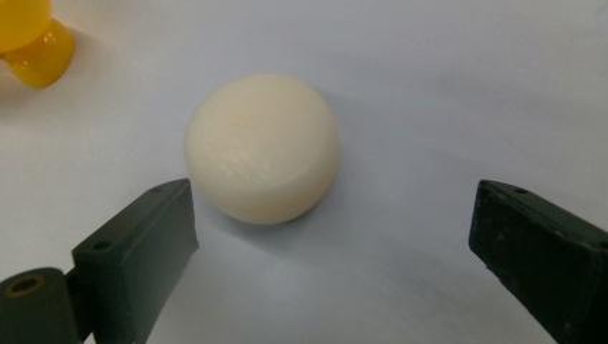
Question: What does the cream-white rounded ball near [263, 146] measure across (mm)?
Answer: 64 mm.

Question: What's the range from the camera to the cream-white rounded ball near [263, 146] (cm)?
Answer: 12.6 cm.

